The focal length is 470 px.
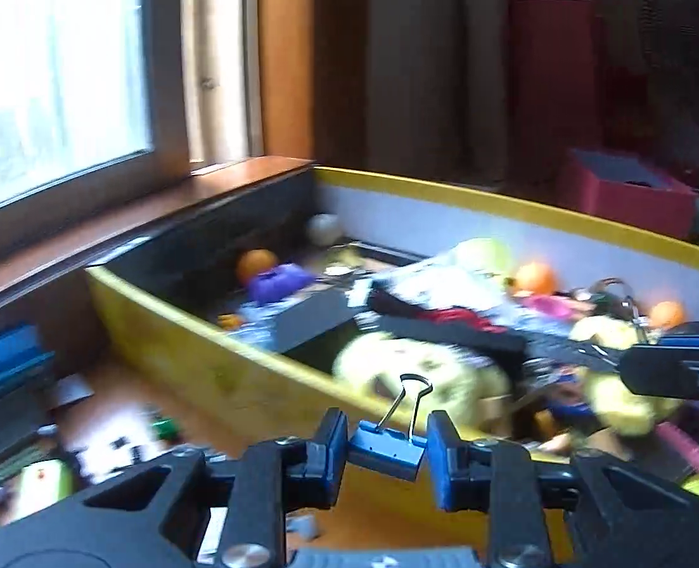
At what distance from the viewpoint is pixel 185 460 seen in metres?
0.091

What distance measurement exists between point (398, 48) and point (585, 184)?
0.349 meters

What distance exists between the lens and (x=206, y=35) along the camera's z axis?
0.646 meters

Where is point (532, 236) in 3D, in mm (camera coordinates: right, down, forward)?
(191, -52, 467)

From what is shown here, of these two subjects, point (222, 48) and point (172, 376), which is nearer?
point (172, 376)

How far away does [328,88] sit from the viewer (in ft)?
1.887

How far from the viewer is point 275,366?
0.791 feet

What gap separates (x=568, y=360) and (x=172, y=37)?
1.731ft

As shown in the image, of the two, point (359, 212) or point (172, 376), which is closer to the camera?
point (172, 376)

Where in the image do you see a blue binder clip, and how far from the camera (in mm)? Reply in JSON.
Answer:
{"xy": [390, 454], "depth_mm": 136}

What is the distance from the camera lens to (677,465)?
0.229 m

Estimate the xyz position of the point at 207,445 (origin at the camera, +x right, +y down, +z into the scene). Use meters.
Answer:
(-0.102, 0.113, 0.309)

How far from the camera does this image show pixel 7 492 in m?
0.249

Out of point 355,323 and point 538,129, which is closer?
point 355,323

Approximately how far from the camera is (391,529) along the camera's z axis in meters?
0.248

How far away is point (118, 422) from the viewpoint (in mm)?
328

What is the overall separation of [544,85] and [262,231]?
592mm

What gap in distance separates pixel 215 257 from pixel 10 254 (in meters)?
0.223
